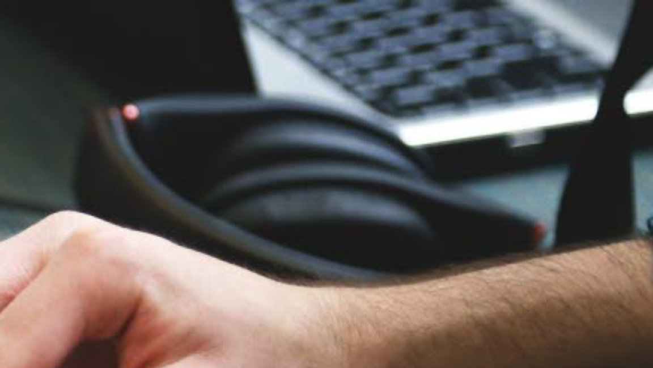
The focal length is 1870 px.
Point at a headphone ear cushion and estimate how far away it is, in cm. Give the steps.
Pixel: (340, 226)
Edge pixels: (226, 204), (439, 244)
Span in pixels = √((439 - 226)² + (244 - 204)²) = 217 px
Real span ≈ 9.4 cm
Distance = focal length · real span / span in pixels = 1870 · 9.4 / 217 = 81.0 cm
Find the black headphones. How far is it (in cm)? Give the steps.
Pixel: (285, 188)
Edge pixels: (84, 150), (540, 237)
Span in pixels = √((540 - 84)² + (237 - 150)²) = 464 px
Real span ≈ 20.4 cm
Distance = focal length · real span / span in pixels = 1870 · 20.4 / 464 = 82.2 cm
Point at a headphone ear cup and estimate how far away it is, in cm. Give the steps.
Pixel: (306, 149)
Edge pixels: (216, 154), (407, 151)
Span in pixels = √((407 - 216)² + (154 - 151)²) = 191 px
Real span ≈ 8.5 cm
Distance = focal length · real span / span in pixels = 1870 · 8.5 / 191 = 83.2 cm
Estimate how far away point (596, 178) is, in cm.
72.0
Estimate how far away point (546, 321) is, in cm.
65.5
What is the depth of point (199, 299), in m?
0.60
